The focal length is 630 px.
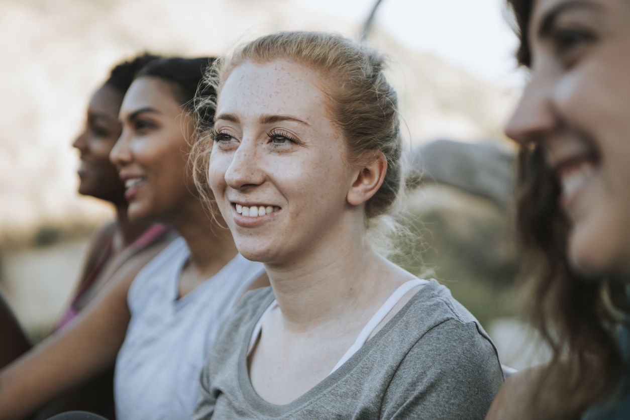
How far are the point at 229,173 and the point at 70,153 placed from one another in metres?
11.4

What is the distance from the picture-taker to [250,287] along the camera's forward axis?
235 cm

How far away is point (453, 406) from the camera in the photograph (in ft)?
4.83

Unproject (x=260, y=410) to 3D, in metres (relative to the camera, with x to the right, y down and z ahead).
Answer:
(-0.15, 0.56, 1.74)

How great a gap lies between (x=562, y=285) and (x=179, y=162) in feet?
5.88

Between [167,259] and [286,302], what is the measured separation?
101 cm

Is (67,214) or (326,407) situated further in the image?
(67,214)

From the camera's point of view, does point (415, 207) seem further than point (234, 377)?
Yes

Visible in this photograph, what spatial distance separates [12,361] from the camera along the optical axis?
2.89 meters

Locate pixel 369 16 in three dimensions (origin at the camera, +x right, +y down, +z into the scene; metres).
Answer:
(0.29, -1.04, 3.36)

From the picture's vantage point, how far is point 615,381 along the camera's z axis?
45.8 inches

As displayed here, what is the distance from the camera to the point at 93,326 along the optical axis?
8.88 feet

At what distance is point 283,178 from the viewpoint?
5.79 ft

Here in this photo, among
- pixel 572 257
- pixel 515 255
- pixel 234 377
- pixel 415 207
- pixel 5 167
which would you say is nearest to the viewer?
pixel 572 257

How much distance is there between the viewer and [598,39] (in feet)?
3.19

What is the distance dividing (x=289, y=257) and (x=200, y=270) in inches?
33.5

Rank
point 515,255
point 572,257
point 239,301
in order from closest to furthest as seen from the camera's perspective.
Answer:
point 572,257
point 515,255
point 239,301

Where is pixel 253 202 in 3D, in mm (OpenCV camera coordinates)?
(-175, -22, 1795)

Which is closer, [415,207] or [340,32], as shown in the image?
[340,32]

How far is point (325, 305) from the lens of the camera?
6.12 feet

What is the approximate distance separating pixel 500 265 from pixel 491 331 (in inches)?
108

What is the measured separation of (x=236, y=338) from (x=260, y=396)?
326 millimetres

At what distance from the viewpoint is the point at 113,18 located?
1727 centimetres
